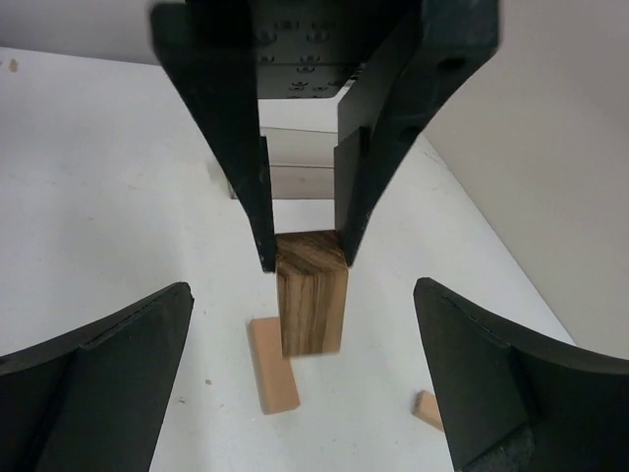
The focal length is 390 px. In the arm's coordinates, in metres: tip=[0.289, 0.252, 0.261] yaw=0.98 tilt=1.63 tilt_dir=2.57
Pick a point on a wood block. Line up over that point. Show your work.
Wood block: at (311, 265)
Spot straight below the gripper: (210, 454)
Offset right in the image ≈ 0.006 m
Offset up in the image ≈ 0.018 m
Image right, in the arm's axes = (cos(yaw), sin(yaw)) = (cos(0.98), sin(0.98)) = (0.557, 0.830)
Image up, in the arm's axes = (-sin(yaw), cos(yaw)) = (-0.830, 0.557)
Move = offset right × image right + offset up × image up = 0.006 × (0.557, 0.830) + 0.018 × (-0.830, 0.557) = (-0.012, 0.015) m
Goal = tip + move = (0.289, 0.252) + (-0.012, 0.015) = (0.277, 0.267) m
Distance to move = √((-0.012)² + 0.015²) = 0.019 m
Lined up before the move (within 0.02 m)? 0.019 < 0.02, so yes
